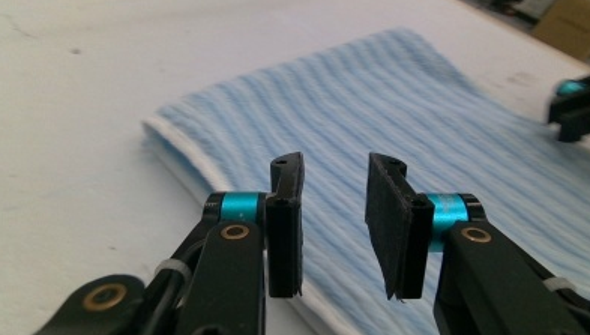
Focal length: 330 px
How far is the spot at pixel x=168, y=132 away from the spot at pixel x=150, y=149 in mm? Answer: 15
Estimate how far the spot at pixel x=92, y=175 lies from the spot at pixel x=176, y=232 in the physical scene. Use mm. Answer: 54
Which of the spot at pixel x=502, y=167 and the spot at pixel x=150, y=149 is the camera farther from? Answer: spot at pixel x=502, y=167
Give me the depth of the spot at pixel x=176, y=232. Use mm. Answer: 152
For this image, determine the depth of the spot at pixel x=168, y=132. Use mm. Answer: 178
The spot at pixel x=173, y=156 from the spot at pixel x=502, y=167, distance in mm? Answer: 229
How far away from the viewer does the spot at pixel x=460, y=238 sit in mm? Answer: 68
